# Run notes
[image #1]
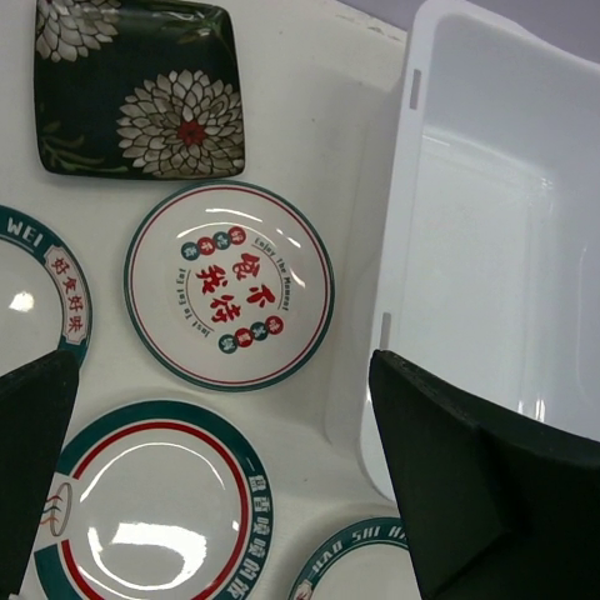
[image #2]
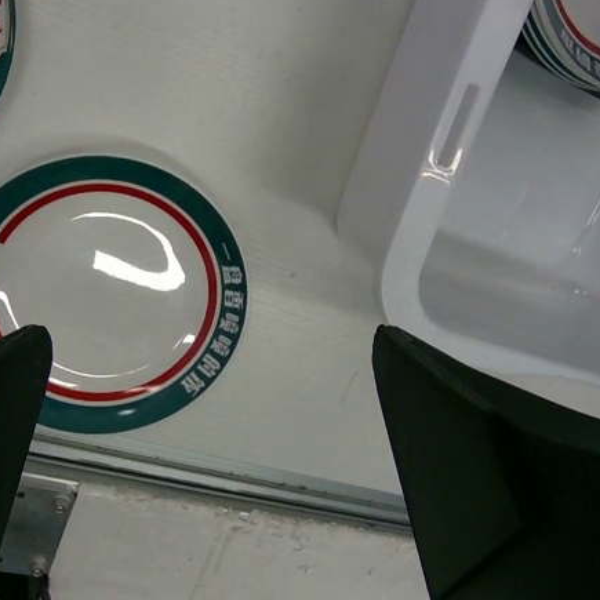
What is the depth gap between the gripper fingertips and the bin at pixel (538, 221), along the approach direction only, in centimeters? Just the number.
22.6
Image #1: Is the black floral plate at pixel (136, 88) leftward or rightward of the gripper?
left
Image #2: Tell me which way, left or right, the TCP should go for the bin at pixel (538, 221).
right
